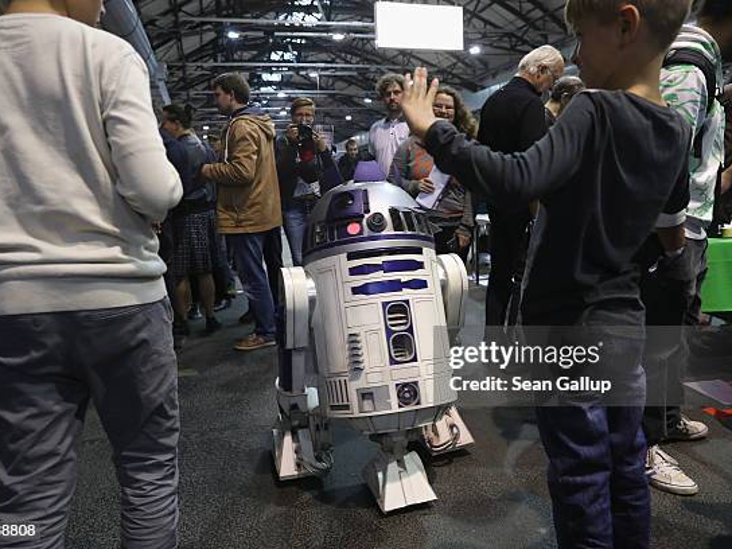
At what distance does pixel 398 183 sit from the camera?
8.36 feet

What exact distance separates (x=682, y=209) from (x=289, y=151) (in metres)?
2.69

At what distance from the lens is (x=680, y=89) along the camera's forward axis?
51.8 inches

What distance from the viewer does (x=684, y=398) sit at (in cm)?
232

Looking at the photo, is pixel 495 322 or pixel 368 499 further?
pixel 495 322

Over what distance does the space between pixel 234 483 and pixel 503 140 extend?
1683 millimetres

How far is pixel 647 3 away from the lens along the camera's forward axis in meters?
0.83

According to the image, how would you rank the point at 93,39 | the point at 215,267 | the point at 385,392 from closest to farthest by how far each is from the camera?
the point at 93,39
the point at 385,392
the point at 215,267

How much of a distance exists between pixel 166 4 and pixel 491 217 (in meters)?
9.33

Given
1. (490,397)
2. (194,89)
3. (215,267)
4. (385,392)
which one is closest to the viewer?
(385,392)

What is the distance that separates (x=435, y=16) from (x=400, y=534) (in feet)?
22.3

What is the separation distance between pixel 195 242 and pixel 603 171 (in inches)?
116

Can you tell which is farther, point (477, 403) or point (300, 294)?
point (477, 403)

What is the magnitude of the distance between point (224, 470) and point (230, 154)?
167 cm

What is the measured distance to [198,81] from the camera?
15263mm

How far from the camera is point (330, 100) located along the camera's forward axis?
1991 cm

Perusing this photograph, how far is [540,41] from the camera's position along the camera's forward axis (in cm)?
1106

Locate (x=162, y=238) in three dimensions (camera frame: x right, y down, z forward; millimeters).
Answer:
(-1224, -214, 3066)

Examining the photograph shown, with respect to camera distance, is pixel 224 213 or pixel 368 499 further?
pixel 224 213

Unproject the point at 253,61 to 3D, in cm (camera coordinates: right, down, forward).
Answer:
(-301, -571, 1372)

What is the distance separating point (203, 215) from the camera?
3488 mm

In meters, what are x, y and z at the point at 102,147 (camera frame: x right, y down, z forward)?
(-0.45, -0.22, 0.88)

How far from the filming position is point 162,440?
3.25 feet
